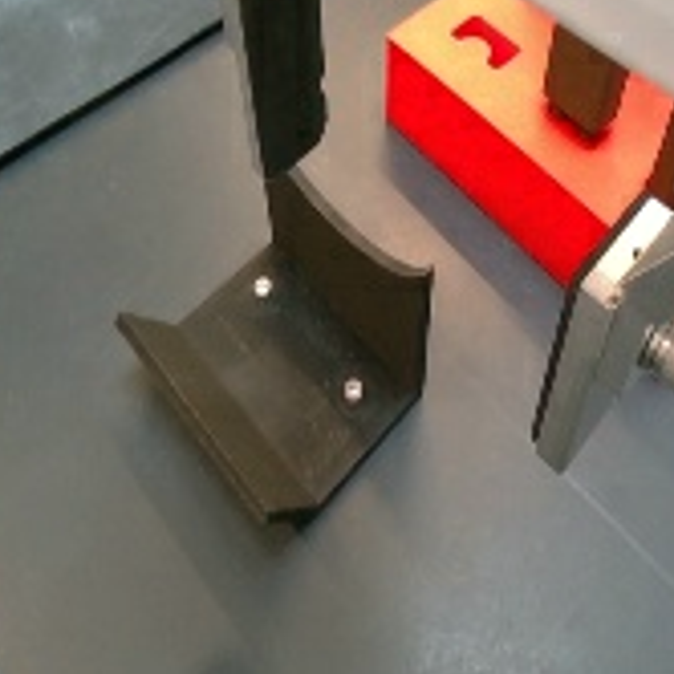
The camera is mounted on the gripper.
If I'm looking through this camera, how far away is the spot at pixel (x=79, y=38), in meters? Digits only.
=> 0.460
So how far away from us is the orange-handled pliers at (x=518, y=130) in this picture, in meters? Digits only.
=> no orange-handled pliers in this image
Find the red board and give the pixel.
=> (x=525, y=160)
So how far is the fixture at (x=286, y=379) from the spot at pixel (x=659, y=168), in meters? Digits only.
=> 0.213
